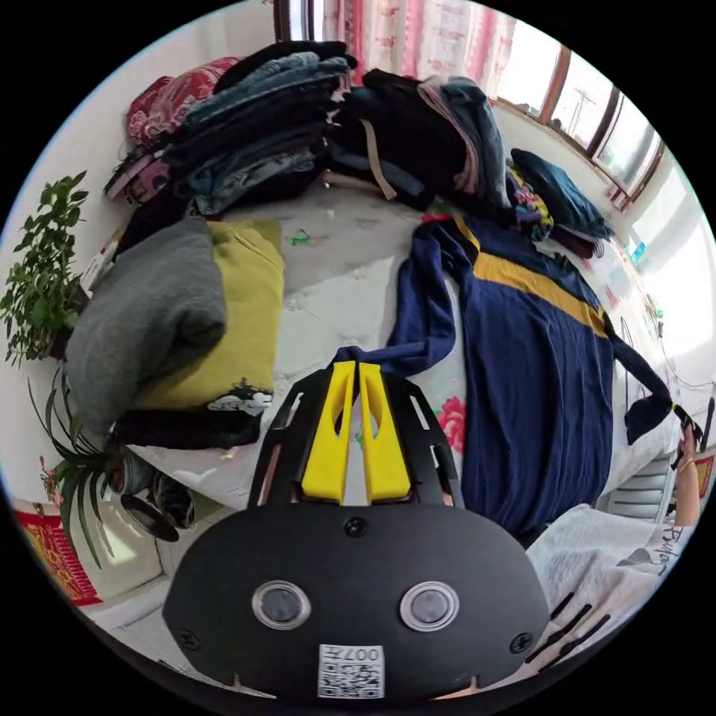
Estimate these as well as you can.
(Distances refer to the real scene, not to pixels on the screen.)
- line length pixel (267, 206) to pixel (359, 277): 35.1 cm.
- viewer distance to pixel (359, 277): 34.9 cm.
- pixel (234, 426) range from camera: 22.0 cm.
